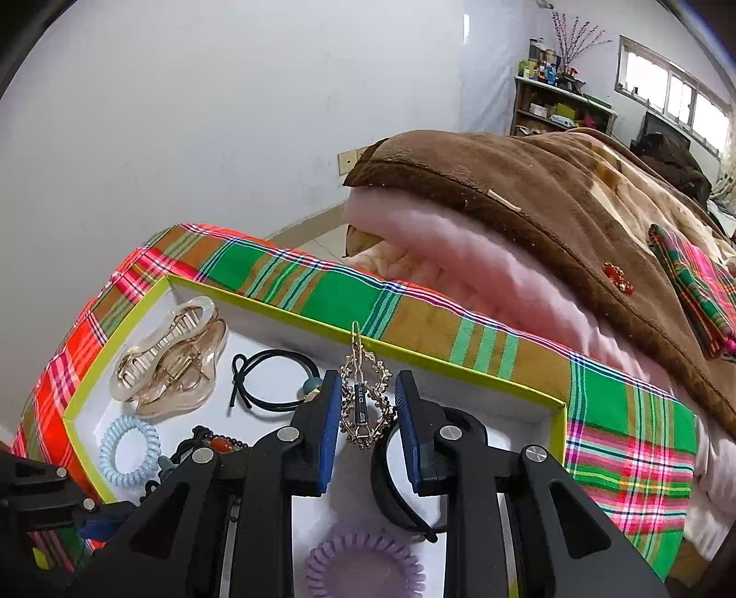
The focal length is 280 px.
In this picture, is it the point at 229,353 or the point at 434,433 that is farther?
the point at 229,353

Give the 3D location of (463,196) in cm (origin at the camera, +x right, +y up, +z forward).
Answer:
(10.2, 11.6, 26.4)

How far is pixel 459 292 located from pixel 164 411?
0.937 ft

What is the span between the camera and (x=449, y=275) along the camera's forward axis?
11.52 inches

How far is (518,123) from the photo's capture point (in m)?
1.509

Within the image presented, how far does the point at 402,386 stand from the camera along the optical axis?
0.106m

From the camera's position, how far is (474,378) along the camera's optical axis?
12.1 cm

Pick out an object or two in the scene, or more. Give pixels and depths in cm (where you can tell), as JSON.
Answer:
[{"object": "pink quilt", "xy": [460, 257], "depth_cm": 27.1}, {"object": "gold chain ornament", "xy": [365, 400]}, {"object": "black band", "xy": [391, 487]}, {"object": "folded plaid cloth", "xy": [699, 285]}, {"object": "shelf", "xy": [552, 106], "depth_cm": 127.4}, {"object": "folded brown blanket", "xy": [528, 193], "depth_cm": 27.1}]

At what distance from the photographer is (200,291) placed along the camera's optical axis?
175 mm

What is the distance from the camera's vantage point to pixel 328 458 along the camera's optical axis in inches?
3.01

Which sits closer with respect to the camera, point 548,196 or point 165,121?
point 548,196

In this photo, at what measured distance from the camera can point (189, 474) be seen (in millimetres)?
55

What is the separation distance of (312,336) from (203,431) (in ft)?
0.266

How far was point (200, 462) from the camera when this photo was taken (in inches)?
2.39

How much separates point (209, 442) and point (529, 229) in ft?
1.005

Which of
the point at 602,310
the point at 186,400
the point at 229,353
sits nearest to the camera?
the point at 186,400

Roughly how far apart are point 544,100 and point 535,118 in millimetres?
183

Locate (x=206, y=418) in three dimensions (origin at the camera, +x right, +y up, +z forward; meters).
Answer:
(-0.094, -0.065, 0.140)
